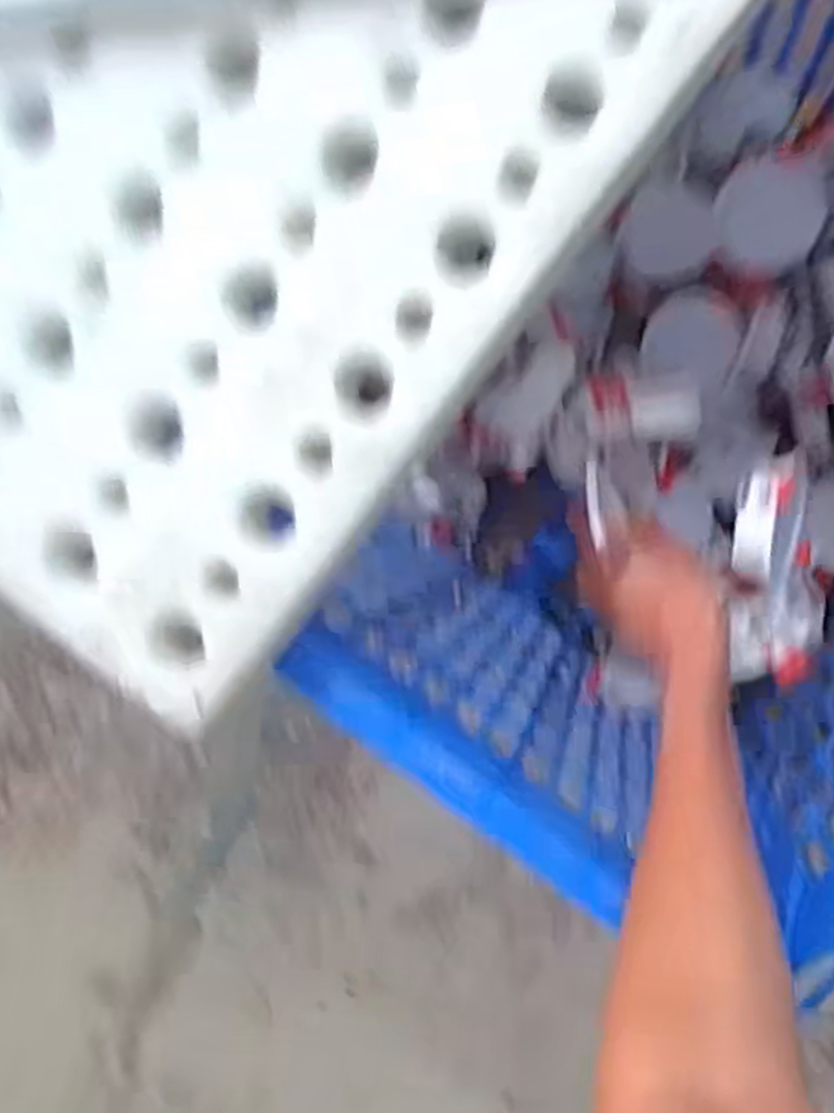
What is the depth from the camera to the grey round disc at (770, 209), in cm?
65.2
